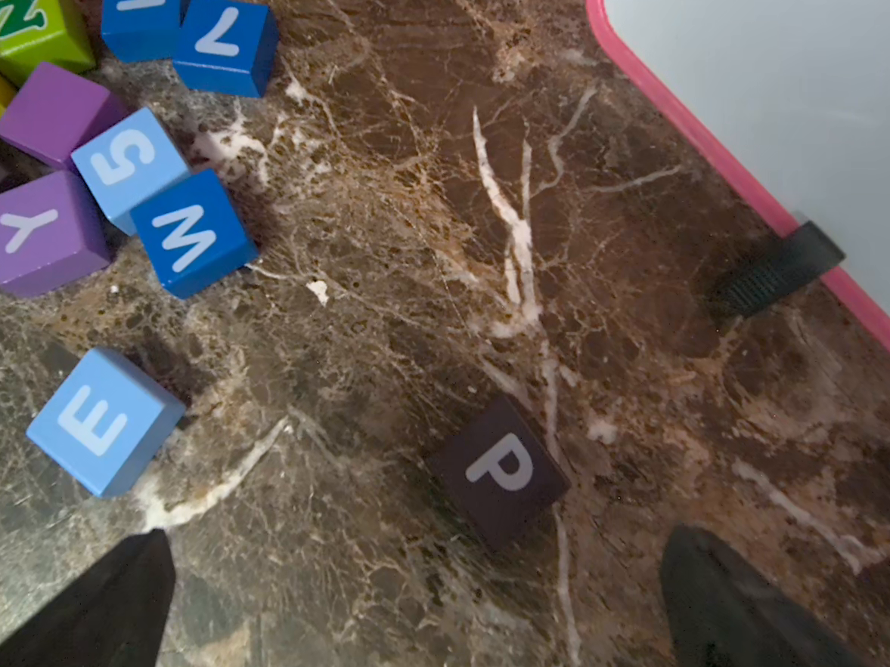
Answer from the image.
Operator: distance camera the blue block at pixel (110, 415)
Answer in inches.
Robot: about 5.9 in
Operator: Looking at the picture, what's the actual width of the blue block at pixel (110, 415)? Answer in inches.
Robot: about 1.3 in
